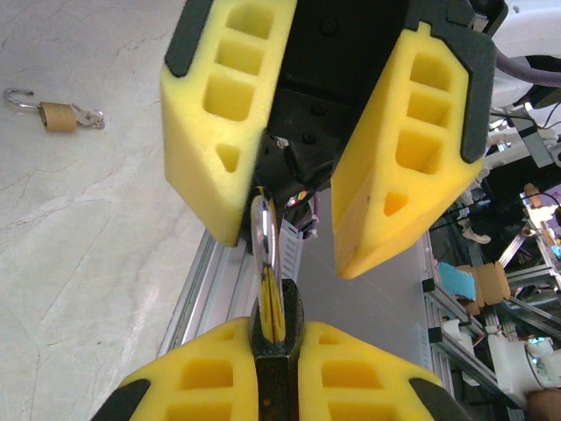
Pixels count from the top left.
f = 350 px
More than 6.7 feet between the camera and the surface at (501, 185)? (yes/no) Yes
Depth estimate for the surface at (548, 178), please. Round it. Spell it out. Ten feet
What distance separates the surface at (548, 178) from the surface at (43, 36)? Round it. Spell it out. Thirteen feet
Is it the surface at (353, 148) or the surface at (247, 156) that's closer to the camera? The surface at (247, 156)
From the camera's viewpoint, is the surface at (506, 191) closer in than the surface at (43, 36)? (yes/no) No
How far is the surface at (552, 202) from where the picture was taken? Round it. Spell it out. Ten feet
